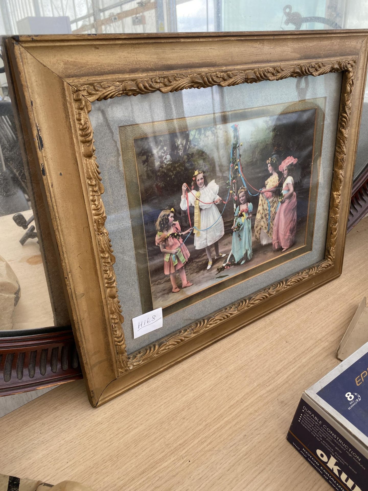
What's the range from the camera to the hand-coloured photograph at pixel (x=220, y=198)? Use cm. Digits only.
78.0
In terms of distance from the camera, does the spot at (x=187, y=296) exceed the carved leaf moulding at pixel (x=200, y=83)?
yes
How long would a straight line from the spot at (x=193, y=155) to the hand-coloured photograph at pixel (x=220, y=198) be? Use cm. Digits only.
8.9
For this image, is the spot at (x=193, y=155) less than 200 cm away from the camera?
yes
